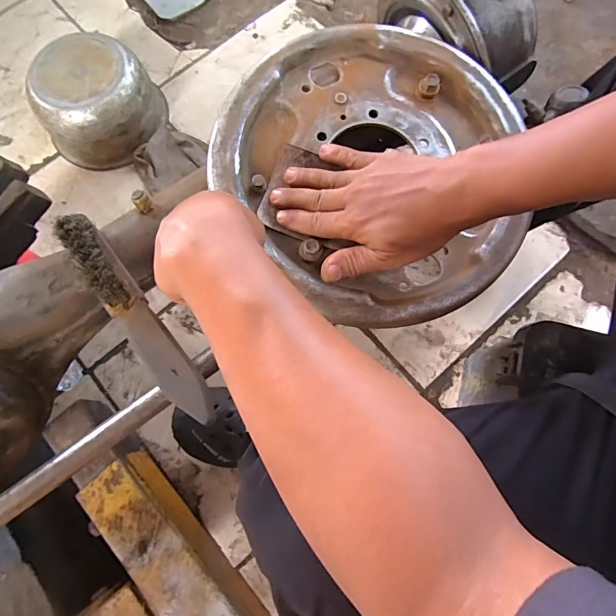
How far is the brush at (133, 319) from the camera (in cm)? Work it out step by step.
Edges: (63, 215), (209, 422)
Real size parallel to the image plane ~ 21.7 cm
Apparent size = sqrt((209 - 63)**2 + (422 - 215)**2) = 253 px
Focal length ~ 410 px
Depth = focal length * real size / apparent size = 410 * 21.7 / 253 = 35.2 cm
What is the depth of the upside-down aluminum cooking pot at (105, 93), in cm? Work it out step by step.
Edges: (49, 42), (132, 161)
Real size parallel to the image plane ~ 27.4 cm
Apparent size = sqrt((132 - 49)**2 + (161 - 42)**2) = 145 px
Depth = focal length * real size / apparent size = 410 * 27.4 / 145 = 77.5 cm
